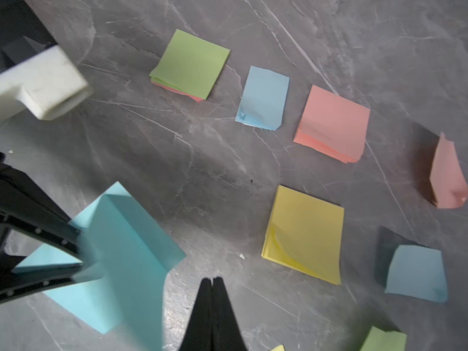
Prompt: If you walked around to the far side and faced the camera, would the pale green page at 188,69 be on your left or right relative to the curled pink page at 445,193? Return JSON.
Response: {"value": "right"}

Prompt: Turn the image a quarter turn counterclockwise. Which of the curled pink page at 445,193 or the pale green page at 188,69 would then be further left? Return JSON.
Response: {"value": "the pale green page"}

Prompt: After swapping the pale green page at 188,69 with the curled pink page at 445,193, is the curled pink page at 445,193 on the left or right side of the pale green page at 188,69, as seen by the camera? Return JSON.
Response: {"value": "left"}

